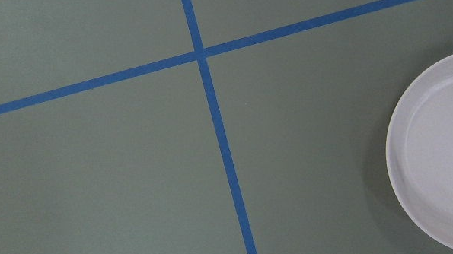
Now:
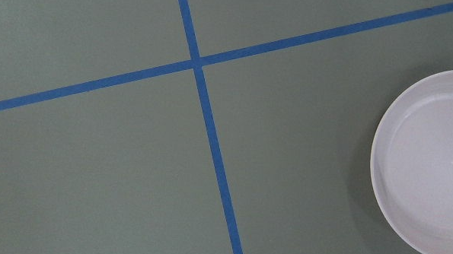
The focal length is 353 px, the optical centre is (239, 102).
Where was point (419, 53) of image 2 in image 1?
[436, 32]
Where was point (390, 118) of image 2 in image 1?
[407, 103]
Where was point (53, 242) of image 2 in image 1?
[67, 240]
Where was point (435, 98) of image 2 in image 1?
out of view
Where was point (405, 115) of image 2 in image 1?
[423, 100]
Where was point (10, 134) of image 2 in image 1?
[19, 135]
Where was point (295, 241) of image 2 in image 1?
[309, 234]
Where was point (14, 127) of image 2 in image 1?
[22, 128]
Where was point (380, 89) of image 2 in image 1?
[395, 72]
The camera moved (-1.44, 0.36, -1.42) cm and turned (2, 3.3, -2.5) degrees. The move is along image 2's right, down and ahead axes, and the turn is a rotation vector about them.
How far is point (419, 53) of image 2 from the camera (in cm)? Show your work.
Same point in image 1: (436, 32)
Lens distortion: small
With the camera's turn undone = (436, 32) rotated by (-2, -3.3, 2.5) degrees = (412, 54)
Disparity in x = 412 − 419 = -7 px, too small to triangulate
Estimated depth ≈ 39.2 cm
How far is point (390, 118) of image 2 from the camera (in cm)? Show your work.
Same point in image 1: (407, 103)
Lens distortion: small
With the camera's turn undone = (407, 103) rotated by (-2, -3.3, 2.5) degrees = (382, 122)
Disparity in x = 382 − 390 = -8 px, too small to triangulate
Estimated depth ≈ 37.0 cm
